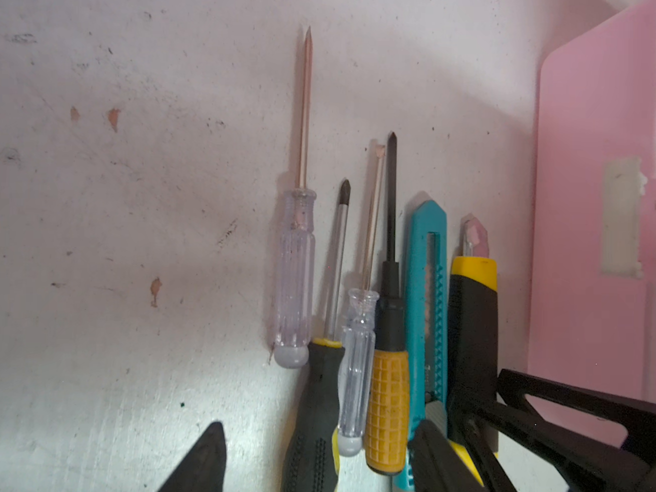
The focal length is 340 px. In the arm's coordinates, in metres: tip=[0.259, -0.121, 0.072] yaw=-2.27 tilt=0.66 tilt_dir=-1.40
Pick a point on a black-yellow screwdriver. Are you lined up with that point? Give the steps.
Black-yellow screwdriver: pixel (311, 461)
Going straight down, the gripper lands at: (248, 376)
Offset right in the picture ~ 0.022 m
Offset up in the picture ~ -0.030 m
Picture right, in the arm's axes = (cos(yaw), sin(yaw)) = (cos(-2.27), sin(-2.27)) = (-0.644, -0.765)
Picture up, in the arm's axes = (-sin(yaw), cos(yaw)) = (0.765, -0.644)
Move = offset right * picture right + offset up * picture up = 0.022 * (-0.644, -0.765) + (-0.030) * (0.765, -0.644) = (-0.037, 0.002) m
Goal = tip + move = (0.259, -0.121) + (-0.037, 0.002) = (0.222, -0.119) m
Length of the move = sqrt((-0.037)**2 + 0.002**2) = 0.037 m
Lined up (within 0.02 m)? 0.037 >= 0.02, so no
